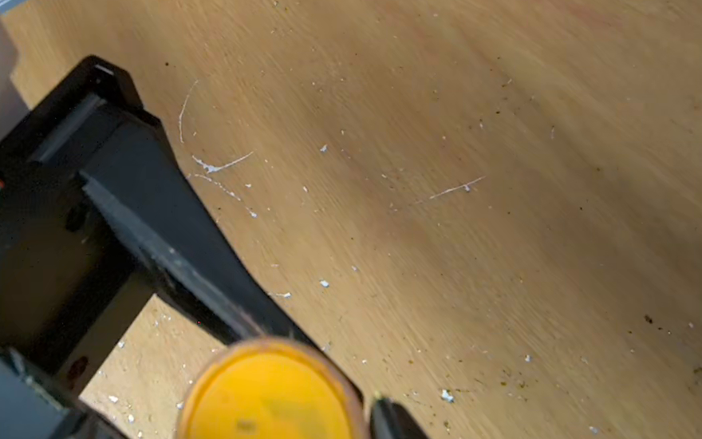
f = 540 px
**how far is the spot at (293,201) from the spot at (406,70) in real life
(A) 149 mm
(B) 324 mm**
(A)

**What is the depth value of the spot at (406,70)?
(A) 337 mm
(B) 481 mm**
(B)

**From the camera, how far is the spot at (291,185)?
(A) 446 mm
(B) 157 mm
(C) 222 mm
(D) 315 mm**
(A)

